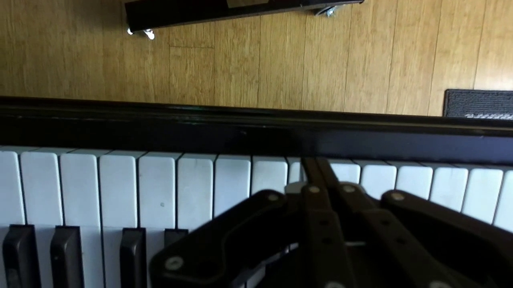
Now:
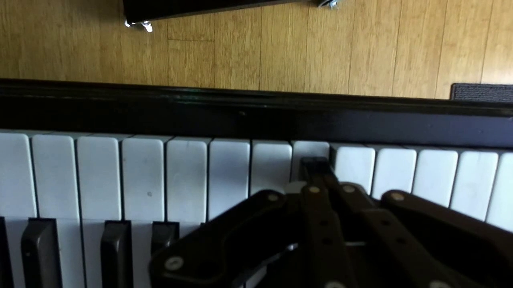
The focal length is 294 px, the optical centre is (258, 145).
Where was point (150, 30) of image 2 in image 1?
[151, 37]
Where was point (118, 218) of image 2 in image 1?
[135, 226]
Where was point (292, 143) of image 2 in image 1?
[288, 160]
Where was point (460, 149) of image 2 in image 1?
[437, 164]
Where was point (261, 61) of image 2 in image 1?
[260, 67]
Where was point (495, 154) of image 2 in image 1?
[465, 170]
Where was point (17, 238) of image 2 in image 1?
[46, 243]
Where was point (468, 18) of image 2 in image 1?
[461, 26]
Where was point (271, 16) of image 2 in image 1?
[270, 23]
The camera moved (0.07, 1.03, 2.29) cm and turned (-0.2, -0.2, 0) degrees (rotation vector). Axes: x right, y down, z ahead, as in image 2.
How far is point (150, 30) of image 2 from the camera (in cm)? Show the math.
Match in image 1: (151, 37)
Lens distortion: small
With the camera's turn undone = (151, 37) rotated by (0.2, 0.2, 0) degrees = (152, 36)
Disparity in y = 36 − 30 = 6 px, too small to triangulate
Depth ≈ 84.8 cm
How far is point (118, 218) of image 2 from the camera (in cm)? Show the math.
Match in image 1: (135, 226)
Lens distortion: small
With the camera's turn undone = (135, 226) rotated by (0.2, 0.2, 0) degrees = (136, 225)
Disparity in x = 136 − 118 = 18 px
Pixels from centre = 136 − 258 = -122 px
Depth = (focal length × move right − pixels from centre × move ahead) ÷ disparity = (294 × 0.07 − (-122) × 2.29) ÷ 18 = (20.58 − (-279.38)) ÷ 18 = 299.96 ÷ 18 = 16.7 cm
